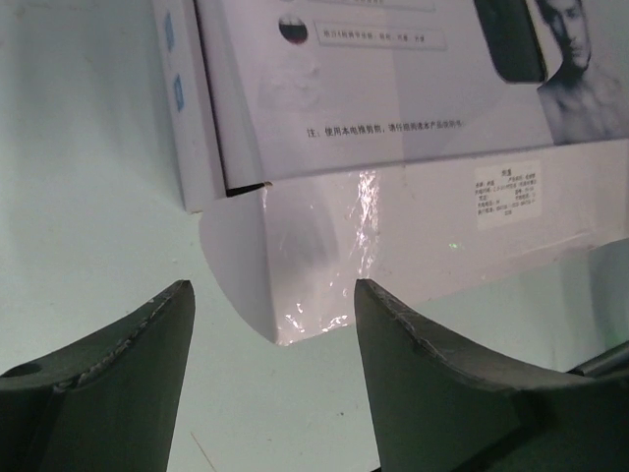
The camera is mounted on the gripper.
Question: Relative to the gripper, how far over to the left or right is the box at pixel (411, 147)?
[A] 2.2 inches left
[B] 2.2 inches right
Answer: B

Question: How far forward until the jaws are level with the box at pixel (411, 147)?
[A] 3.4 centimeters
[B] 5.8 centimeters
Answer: B

